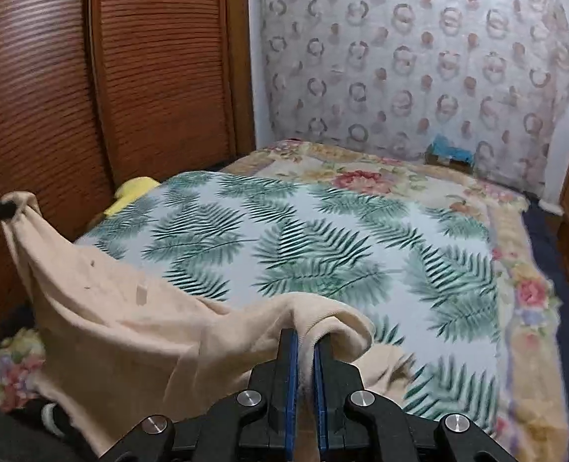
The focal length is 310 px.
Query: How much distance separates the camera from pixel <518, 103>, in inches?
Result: 60.0 in, roughly.
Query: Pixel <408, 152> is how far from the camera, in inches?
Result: Pixel <408, 152> sits about 84.5 in away.
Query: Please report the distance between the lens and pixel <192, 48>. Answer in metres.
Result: Around 1.179 m.
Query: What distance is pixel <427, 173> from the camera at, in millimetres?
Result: It's roughly 1456 mm from the lens.
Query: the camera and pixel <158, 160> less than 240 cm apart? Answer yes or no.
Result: yes
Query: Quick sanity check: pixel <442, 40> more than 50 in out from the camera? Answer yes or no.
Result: yes
